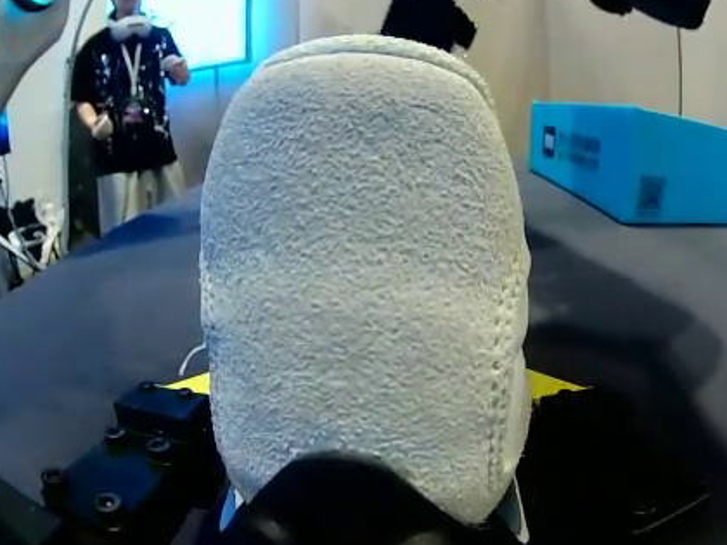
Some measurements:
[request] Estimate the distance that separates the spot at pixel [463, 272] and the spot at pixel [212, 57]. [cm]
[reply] Roughly 214.5 cm
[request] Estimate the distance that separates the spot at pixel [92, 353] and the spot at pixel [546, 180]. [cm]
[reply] Roughly 66.7 cm
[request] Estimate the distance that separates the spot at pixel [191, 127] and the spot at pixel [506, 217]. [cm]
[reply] Roughly 220.1 cm
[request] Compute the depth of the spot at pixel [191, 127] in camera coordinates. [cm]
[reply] Roughly 182.8 cm
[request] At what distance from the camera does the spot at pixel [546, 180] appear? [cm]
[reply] Roughly 57.5 cm
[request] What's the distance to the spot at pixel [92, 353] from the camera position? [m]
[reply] Roughly 0.175 m
